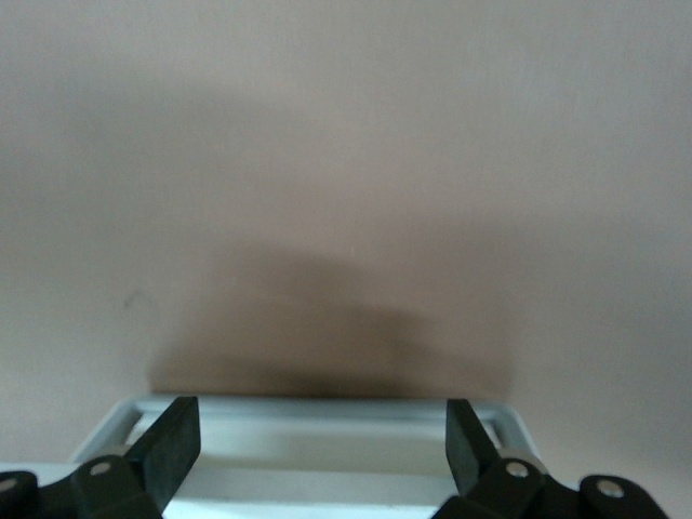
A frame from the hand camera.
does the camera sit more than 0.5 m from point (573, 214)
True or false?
False
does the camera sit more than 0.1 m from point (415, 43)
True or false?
True
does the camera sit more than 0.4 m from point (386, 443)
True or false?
False
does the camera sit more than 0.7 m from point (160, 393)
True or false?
False
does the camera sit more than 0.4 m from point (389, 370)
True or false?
False
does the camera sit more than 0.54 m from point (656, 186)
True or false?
False
